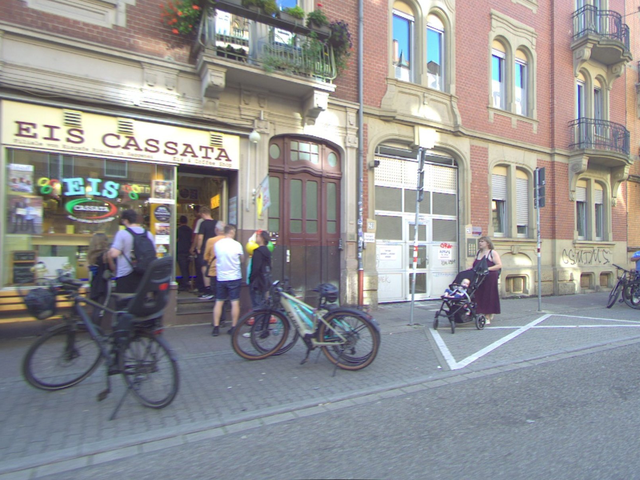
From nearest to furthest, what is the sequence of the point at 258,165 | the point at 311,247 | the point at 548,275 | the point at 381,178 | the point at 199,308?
the point at 199,308
the point at 258,165
the point at 311,247
the point at 381,178
the point at 548,275

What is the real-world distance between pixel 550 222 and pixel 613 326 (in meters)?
5.94

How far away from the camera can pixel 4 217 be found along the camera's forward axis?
19.9ft

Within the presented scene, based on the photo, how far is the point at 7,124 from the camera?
6.07 metres

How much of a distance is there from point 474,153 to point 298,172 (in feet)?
17.7

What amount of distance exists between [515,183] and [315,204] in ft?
23.0

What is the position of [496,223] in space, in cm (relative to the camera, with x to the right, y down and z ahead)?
(537, -47, 1171)

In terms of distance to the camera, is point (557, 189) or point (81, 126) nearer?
point (81, 126)

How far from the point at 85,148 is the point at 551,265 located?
12614 mm

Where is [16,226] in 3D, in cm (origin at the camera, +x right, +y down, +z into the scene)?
(-454, -19, 614)

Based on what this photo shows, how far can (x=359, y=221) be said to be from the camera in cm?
888

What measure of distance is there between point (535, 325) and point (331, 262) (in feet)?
13.9

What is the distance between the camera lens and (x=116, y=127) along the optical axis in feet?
22.0

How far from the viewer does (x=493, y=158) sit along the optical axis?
11.1 metres

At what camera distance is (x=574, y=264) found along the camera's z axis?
41.4ft

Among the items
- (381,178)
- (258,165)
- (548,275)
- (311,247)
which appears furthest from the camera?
(548,275)

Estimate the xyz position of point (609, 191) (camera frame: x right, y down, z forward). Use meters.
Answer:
(10.55, -1.71, 13.83)

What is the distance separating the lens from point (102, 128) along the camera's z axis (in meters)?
6.65

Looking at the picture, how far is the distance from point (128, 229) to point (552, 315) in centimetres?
816

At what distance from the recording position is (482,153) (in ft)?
35.9

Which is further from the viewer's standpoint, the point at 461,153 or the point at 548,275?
the point at 548,275

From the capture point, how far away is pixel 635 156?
14806 mm

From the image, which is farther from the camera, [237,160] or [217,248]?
[237,160]
